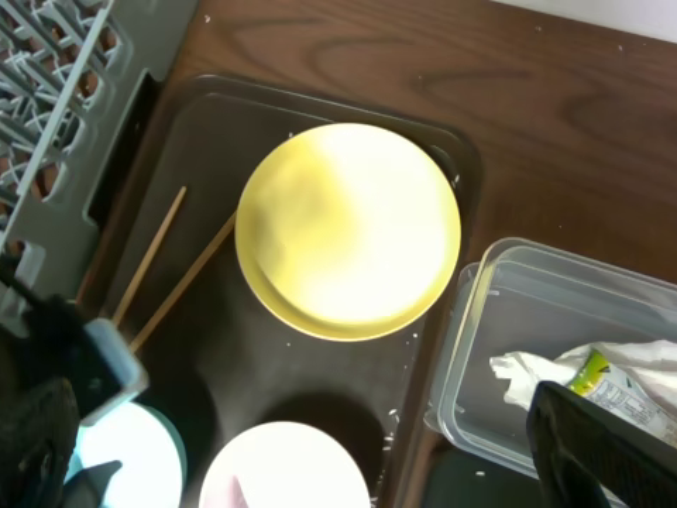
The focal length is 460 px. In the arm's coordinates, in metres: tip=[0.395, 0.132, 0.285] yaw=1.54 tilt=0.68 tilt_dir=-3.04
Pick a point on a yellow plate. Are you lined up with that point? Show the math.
Yellow plate: at (349, 220)
Where the gripper would land if lowered vertically: (333, 380)
Offset right in the image ≈ 0.015 m
Offset up in the image ≈ 0.135 m
Image right, in the arm's axes = (cos(yaw), sin(yaw)) = (cos(1.54), sin(1.54)) = (0.031, 1.000)
Image up, in the arm's axes = (-sin(yaw), cos(yaw)) = (-1.000, 0.031)
Move = offset right × image right + offset up × image up = 0.015 × (0.031, 1.000) + 0.135 × (-1.000, 0.031) = (-0.135, 0.019) m
Goal = tip + move = (0.395, 0.132) + (-0.135, 0.019) = (0.260, 0.151) m
Distance to move = √((-0.135)² + 0.019²) = 0.136 m
Lined up (within 0.02 m)? 0.136 ≥ 0.02, so no
